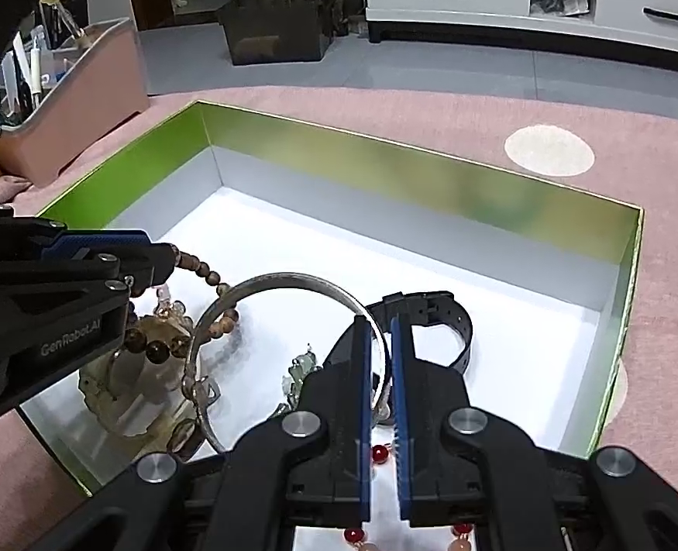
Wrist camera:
In camera coordinates, the spot at pixel column 277, row 160 has a depth of 28.4 centimetres.
Between the spot at pixel column 266, row 5 and the spot at pixel column 277, row 160, the distance is 149.2 centimetres.
Of the spot at pixel column 266, row 5 and the spot at pixel column 562, row 356, the shallower in depth is the spot at pixel column 562, row 356.
The 3D distance between the spot at pixel column 60, row 270 and the spot at pixel column 1, row 132 comes to 34.4 centimetres.
The distance between the camera and the spot at pixel column 1, row 132 comes out to 34.6 centimetres.
The distance between the lens and the spot at pixel column 413, row 48 is 159.3 centimetres.
The spot at pixel column 306, row 182 is at a depth of 28.3 centimetres.
The depth of the spot at pixel column 60, row 270 is 12.4 centimetres.
